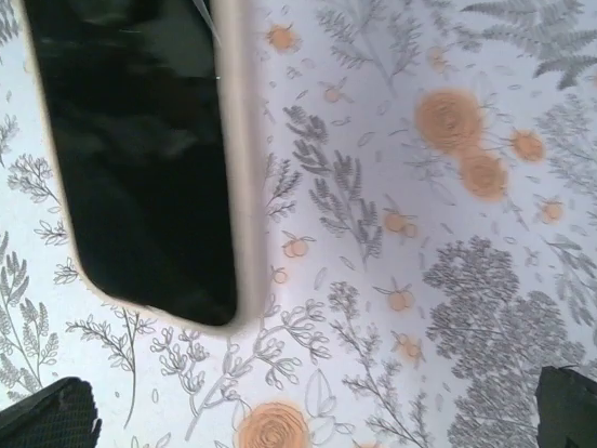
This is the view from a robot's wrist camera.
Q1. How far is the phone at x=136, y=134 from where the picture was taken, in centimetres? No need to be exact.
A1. Looks like 12 cm.

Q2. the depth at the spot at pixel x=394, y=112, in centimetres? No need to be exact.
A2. Somewhere near 30 cm.

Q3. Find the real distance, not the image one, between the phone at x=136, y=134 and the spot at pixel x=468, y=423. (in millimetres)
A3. Around 244 mm.

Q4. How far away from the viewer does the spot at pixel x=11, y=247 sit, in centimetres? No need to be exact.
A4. It's 26 cm away.

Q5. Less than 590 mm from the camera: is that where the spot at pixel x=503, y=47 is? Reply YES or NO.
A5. YES.

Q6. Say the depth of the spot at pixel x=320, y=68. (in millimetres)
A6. Approximately 297 mm.

